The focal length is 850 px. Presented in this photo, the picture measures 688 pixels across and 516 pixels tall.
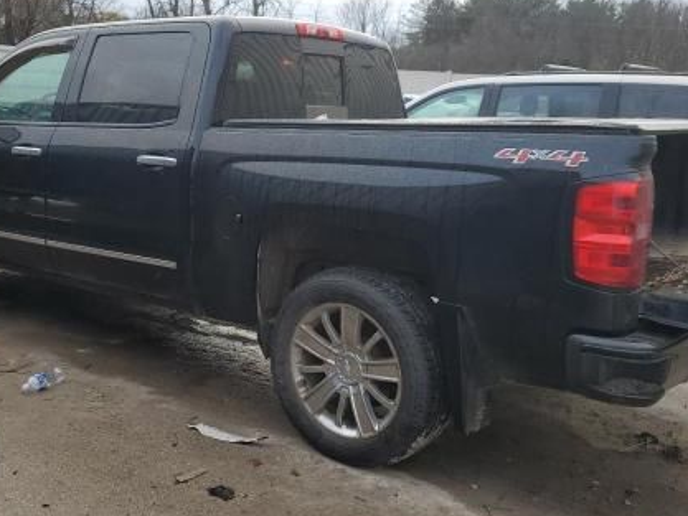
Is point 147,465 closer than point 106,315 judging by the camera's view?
Yes

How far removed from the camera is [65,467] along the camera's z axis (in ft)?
11.9

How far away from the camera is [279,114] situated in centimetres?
457

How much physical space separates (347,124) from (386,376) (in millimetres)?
1122

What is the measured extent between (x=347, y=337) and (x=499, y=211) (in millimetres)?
941

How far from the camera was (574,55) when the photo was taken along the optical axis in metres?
56.8

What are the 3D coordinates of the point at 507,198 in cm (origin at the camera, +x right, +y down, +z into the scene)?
(61, -22, 324)

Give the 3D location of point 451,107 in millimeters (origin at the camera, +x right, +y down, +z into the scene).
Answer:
(949, -1335, 7569)

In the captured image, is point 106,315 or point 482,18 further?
point 482,18

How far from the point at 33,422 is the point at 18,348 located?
1.25 metres

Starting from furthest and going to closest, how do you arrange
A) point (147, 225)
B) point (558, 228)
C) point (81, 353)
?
point (81, 353)
point (147, 225)
point (558, 228)

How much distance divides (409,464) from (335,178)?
52.5 inches

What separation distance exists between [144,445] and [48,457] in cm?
43

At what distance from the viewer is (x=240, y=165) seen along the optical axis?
4036mm

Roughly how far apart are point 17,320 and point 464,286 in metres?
3.70

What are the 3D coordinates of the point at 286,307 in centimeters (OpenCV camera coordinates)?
(-27, 23, 395)

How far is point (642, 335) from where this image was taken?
3.19m

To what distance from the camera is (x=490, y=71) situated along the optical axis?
5468 centimetres

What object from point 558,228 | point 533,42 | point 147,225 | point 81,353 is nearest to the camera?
point 558,228

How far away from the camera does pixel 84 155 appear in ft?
15.3

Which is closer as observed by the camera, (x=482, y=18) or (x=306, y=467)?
(x=306, y=467)

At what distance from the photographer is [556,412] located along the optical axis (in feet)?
15.7

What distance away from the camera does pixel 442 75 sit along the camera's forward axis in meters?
43.4
